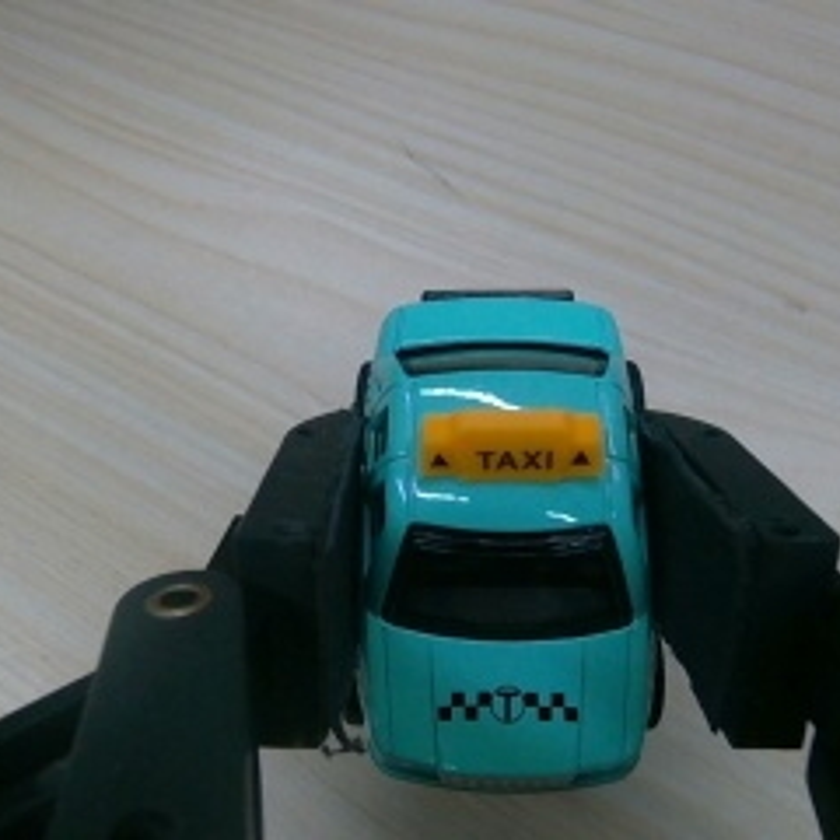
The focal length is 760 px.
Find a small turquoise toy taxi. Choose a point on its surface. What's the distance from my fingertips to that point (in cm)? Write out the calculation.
Where the fingertips would meet: at (496, 463), depth ≈ 11.2 cm
Small turquoise toy taxi: at (505, 540), depth ≈ 8.0 cm
Ahead = object depth - fingertip depth = 8.0 - 11.2 = -3.2 cm
Right of the fingertips ≈ -0.2 cm
Down from the fingertips ≈ 0.6 cm
Distance = sqrt(ahead^2 + right^2 + down^2) = sqrt((-3.2)^2 + (-0.2)^2 + 0.6^2) = 3.3 cm
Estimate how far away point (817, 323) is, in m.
0.165
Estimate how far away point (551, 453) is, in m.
0.081
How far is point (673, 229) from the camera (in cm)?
17.8
